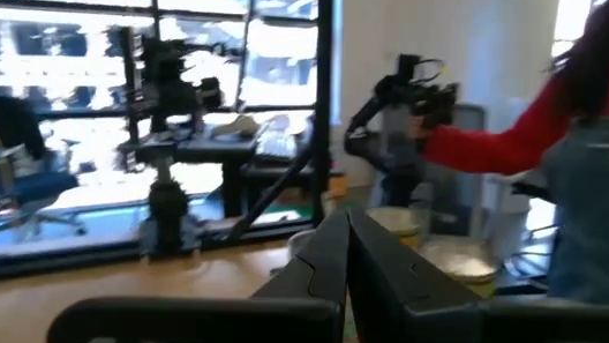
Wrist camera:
camera to pixel 59,132 distance pls
(in feet) -> 10.3
camera to pixel 538,69 distance pls
(in feet) -> 10.4
camera to pixel 53,15 distance pls
(in feet) -> 9.8
camera to pixel 506,214 distance pls
(in feet) -> 8.7
camera to pixel 291,88 distance pls
(in feet) -> 11.6
camera to pixel 151,198 distance pls
(in feet) -> 2.6
If I'm looking through this camera, how far away is pixel 62,64 (feet)? -> 10.1
How distant is pixel 59,132 from pixel 53,15 (feet)? -> 3.1
